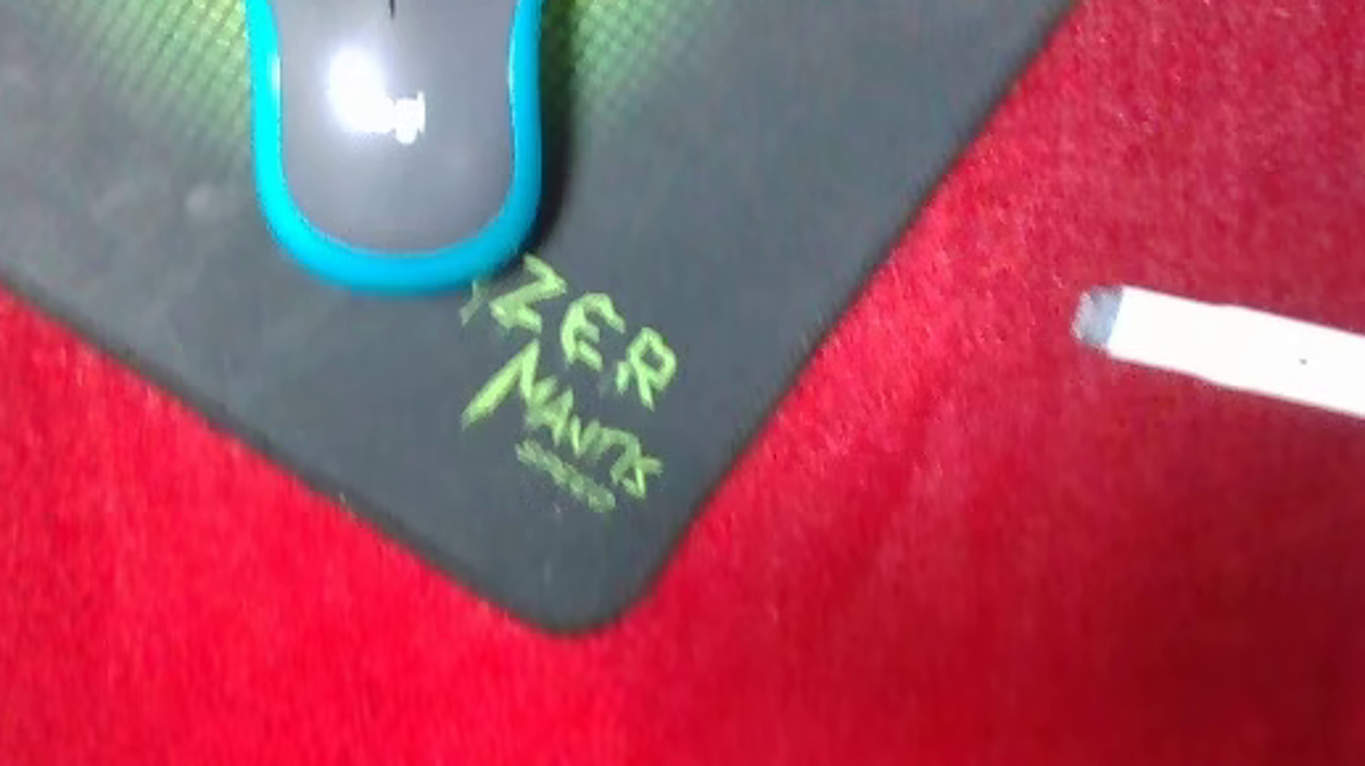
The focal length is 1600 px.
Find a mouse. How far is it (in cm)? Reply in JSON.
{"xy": [394, 27], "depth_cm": 28.6}
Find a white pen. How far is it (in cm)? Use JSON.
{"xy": [1244, 349], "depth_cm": 33.8}
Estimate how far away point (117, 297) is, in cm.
32.9
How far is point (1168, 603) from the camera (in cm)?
36.3
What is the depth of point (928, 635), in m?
0.361
